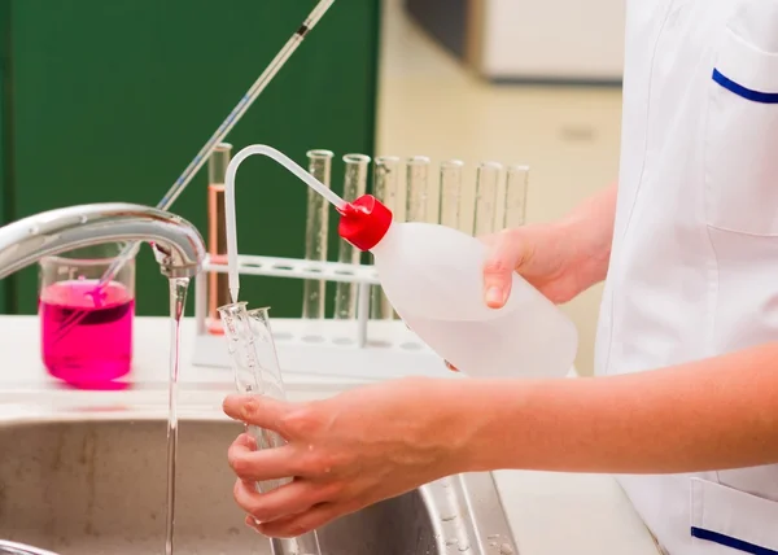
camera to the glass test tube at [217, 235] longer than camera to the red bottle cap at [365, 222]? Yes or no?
yes
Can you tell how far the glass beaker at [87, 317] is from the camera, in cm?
Looks like 130 centimeters.
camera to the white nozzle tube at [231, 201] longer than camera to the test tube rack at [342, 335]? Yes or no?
no
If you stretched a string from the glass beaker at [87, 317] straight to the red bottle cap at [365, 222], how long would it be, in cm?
Roughly 31 centimeters.
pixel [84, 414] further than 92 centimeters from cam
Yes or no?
yes
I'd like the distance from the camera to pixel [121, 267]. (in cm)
Roughly 133 centimeters.
